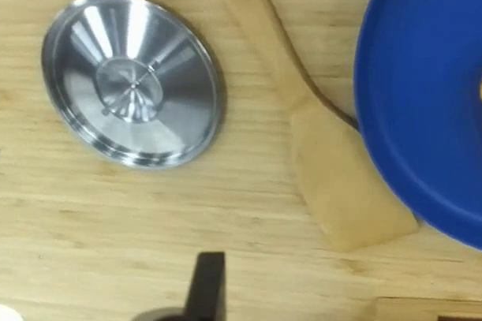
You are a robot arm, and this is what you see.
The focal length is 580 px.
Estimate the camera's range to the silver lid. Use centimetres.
35.9 centimetres

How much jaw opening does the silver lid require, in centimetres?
11.9 centimetres

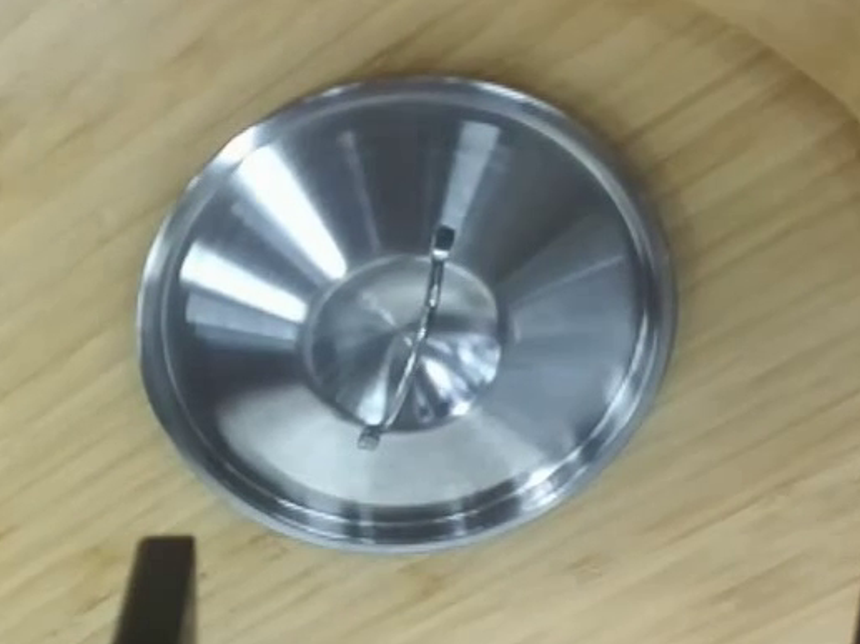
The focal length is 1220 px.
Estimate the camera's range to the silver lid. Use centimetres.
26.9 centimetres

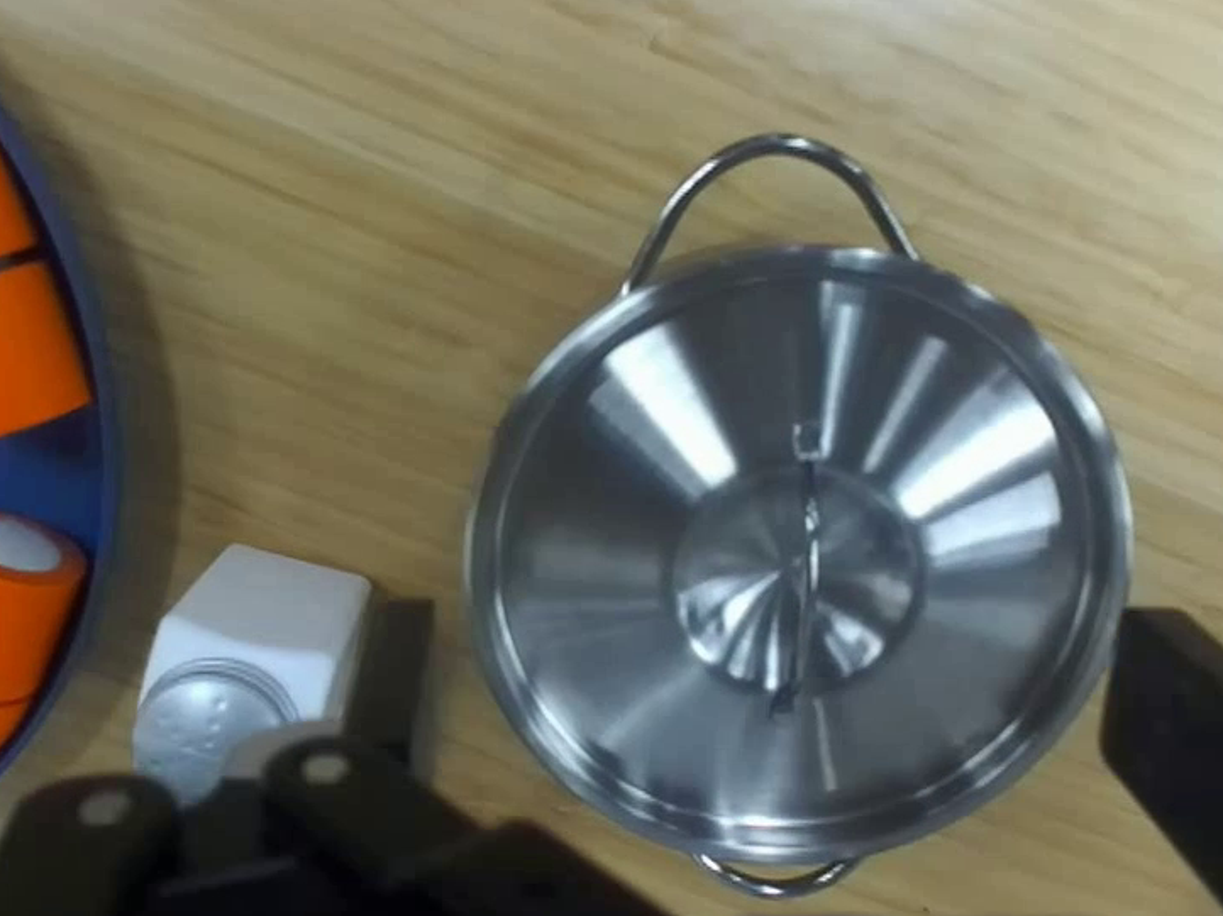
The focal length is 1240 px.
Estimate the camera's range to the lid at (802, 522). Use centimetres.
22.1 centimetres

